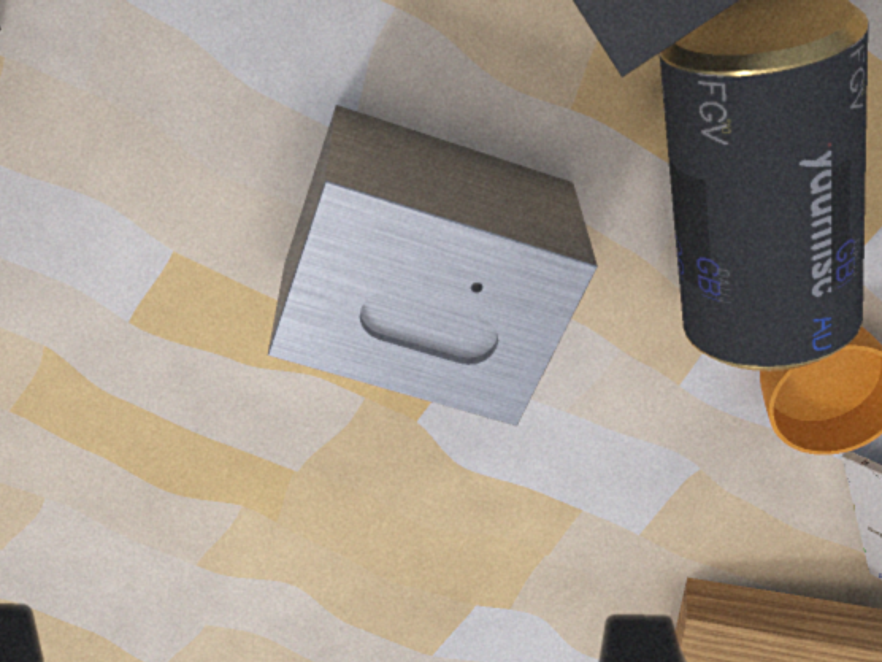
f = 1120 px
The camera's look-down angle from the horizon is 58 degrees.
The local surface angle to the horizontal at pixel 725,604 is 90 degrees.
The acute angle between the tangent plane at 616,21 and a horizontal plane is 0 degrees.
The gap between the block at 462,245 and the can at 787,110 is 3 cm.
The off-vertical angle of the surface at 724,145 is 54 degrees.
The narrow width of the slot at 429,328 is 2 cm.
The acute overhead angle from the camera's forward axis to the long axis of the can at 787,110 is 9 degrees.
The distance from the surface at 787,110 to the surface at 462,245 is 11 cm.
